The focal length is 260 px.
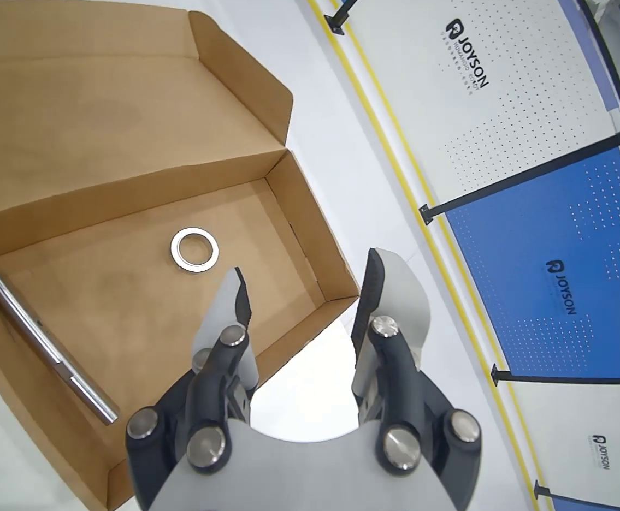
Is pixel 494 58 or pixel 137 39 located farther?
pixel 494 58

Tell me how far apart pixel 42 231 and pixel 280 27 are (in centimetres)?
184.0

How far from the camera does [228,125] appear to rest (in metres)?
0.323

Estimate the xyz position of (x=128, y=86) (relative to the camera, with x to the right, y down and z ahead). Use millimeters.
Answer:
(-212, -195, 294)

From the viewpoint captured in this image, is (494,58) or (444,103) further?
(444,103)

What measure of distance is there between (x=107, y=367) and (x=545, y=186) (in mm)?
2037

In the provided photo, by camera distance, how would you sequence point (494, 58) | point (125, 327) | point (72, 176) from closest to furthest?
point (72, 176)
point (125, 327)
point (494, 58)

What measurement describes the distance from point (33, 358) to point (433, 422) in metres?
0.289

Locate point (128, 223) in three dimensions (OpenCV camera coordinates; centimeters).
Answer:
(-19.2, -3.2, 27.2)

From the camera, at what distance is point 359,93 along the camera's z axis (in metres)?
1.849

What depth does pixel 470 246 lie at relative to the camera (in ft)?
6.287

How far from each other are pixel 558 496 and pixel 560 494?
0.388ft

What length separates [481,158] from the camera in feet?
5.533

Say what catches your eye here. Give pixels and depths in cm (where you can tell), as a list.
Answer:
- shiny metal rod (48, 344): 20.6 cm
- silver ring (194, 250)

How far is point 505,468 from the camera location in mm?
1919

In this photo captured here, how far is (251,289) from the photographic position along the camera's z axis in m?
0.336

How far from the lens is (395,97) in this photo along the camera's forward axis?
1926 mm

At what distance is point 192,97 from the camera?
1.083ft
